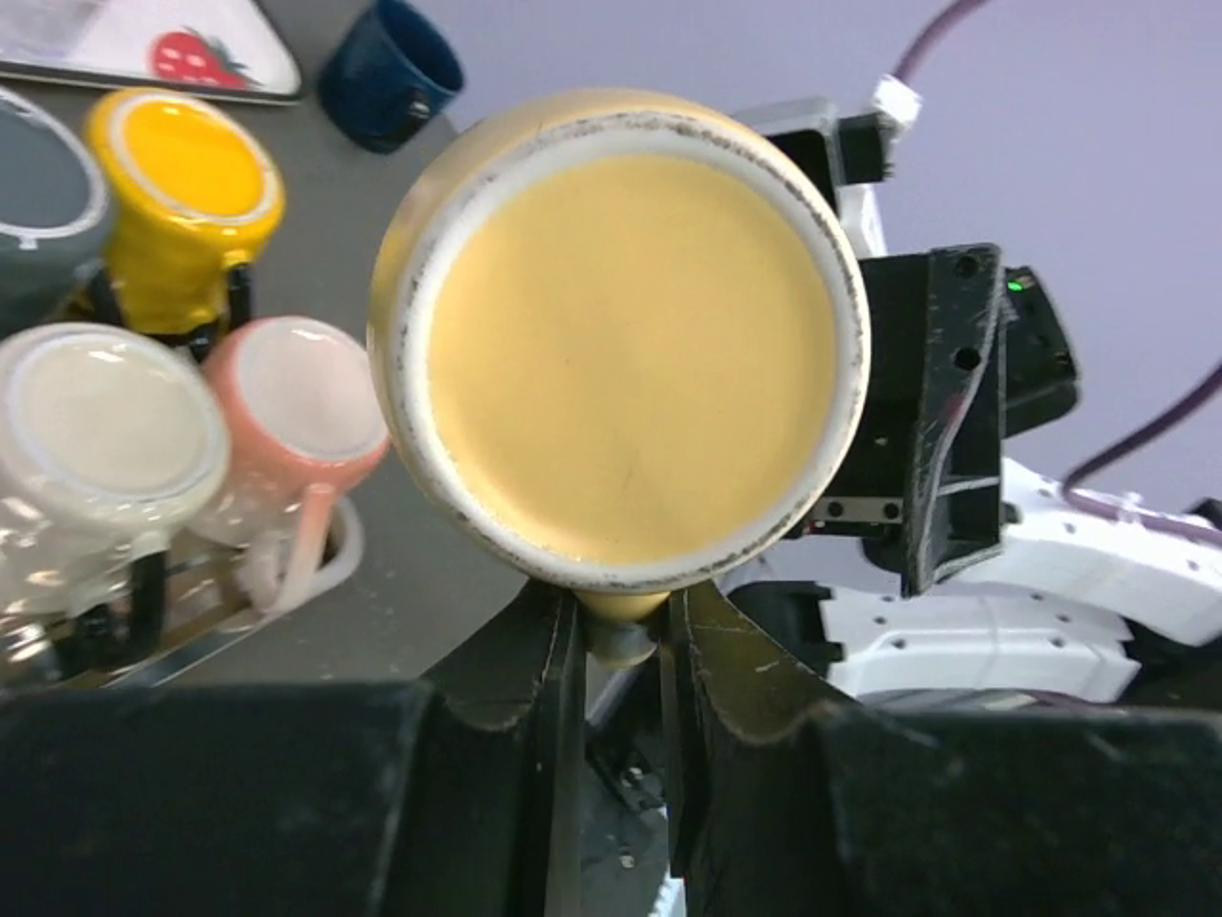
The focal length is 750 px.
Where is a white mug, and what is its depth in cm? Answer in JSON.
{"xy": [111, 428], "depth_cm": 26.0}
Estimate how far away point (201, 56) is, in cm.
50.2
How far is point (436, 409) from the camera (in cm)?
8.6
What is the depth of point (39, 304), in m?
0.288
